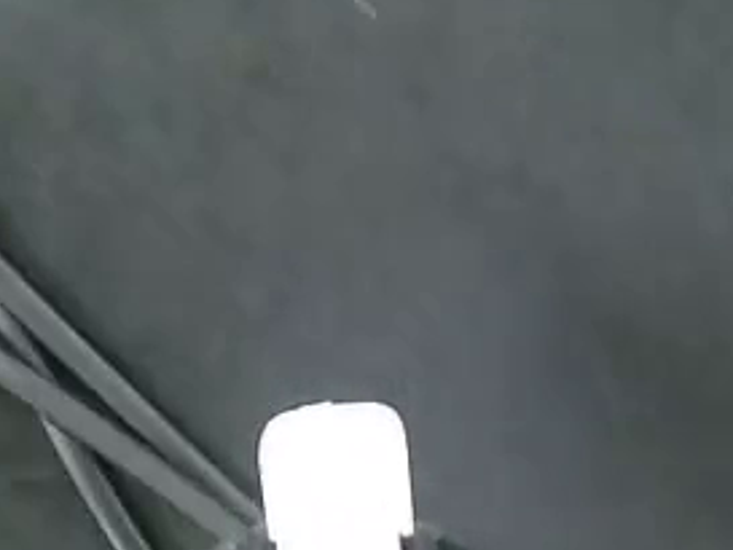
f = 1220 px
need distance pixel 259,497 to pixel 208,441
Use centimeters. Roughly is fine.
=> approx. 1 centimeter
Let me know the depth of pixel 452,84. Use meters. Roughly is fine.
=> approx. 0.18 meters
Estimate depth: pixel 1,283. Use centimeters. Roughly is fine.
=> approx. 18 centimeters
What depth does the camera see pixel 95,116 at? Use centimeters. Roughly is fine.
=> approx. 18 centimeters
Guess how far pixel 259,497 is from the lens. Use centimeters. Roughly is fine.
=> approx. 18 centimeters
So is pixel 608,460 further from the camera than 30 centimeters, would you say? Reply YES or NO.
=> NO
